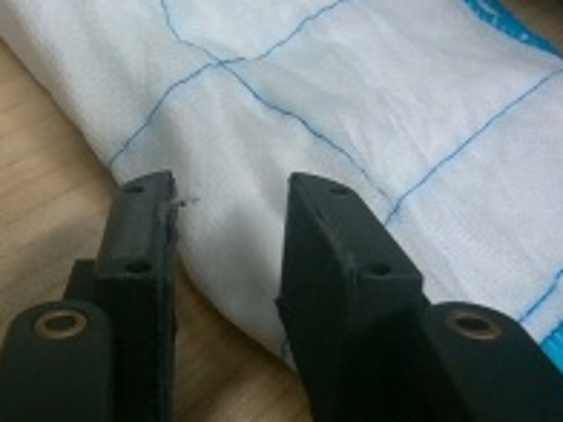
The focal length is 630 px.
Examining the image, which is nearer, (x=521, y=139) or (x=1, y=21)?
(x=1, y=21)

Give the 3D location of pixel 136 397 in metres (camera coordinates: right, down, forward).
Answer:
(-0.018, 0.023, 0.074)

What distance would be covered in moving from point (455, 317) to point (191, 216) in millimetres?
45

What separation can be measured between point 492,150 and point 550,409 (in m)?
0.099

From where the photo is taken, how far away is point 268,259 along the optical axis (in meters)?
0.102

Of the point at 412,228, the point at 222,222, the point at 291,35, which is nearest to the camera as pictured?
the point at 222,222

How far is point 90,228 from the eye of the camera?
11.4 centimetres

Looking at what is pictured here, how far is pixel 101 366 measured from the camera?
61 mm

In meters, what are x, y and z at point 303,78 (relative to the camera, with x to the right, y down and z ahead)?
(0.004, -0.028, 0.134)

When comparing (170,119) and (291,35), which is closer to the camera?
(170,119)

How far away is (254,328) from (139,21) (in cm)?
6.8

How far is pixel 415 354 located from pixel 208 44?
0.251ft

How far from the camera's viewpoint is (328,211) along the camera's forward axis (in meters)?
0.089

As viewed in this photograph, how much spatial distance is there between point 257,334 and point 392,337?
3.6 centimetres

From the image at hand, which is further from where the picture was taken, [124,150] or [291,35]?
[291,35]

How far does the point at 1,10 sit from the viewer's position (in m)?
0.122

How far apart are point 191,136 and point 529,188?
86mm

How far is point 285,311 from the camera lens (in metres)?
0.097

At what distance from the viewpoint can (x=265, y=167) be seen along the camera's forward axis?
0.351 ft

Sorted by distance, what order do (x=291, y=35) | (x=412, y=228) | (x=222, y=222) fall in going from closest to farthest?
(x=222, y=222), (x=412, y=228), (x=291, y=35)

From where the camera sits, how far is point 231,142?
0.350 ft

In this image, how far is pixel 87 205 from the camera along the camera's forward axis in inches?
4.57

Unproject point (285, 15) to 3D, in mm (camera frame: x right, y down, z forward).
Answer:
(1, -46, 150)
